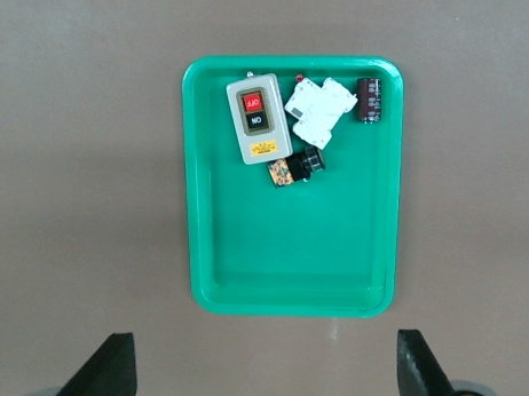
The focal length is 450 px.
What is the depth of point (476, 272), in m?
0.591
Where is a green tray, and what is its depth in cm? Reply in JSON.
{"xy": [301, 247], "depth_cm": 59.3}
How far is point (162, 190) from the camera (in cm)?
58.5
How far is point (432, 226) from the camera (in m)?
0.580
